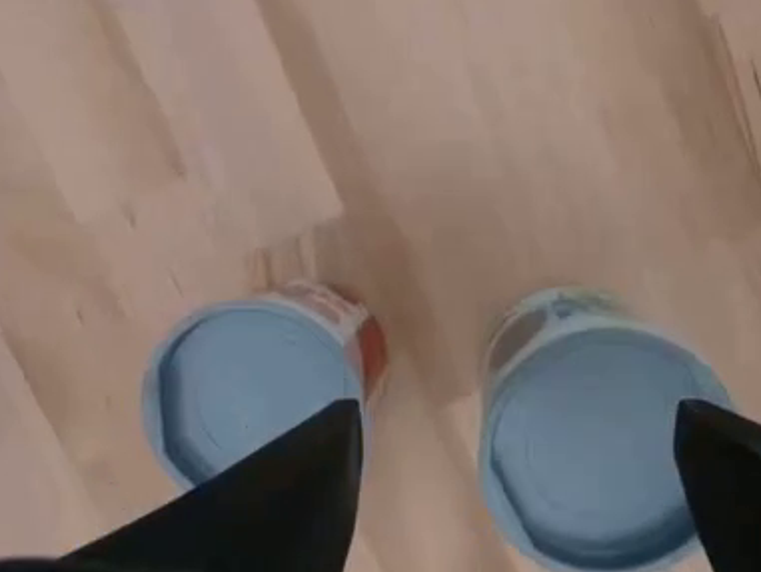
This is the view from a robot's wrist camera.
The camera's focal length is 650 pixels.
the can at (278, 355) distance to camera - 18.5 centimetres
the can at (278, 355) L/R - Left
